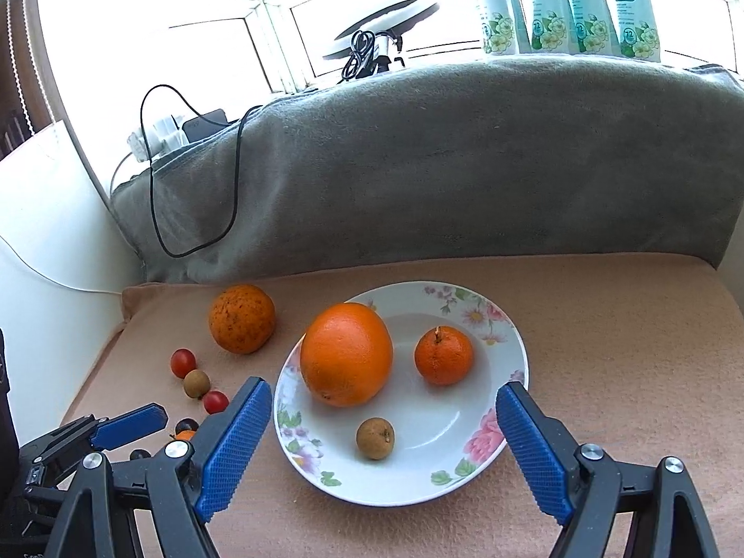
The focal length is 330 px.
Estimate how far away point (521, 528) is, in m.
0.137
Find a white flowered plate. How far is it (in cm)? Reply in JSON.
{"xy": [448, 436], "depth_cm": 19.0}
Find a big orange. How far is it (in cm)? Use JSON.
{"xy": [345, 350], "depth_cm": 19.9}
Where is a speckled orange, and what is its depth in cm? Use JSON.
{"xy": [242, 316], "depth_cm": 28.6}
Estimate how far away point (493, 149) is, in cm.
21.7
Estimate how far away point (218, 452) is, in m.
0.071
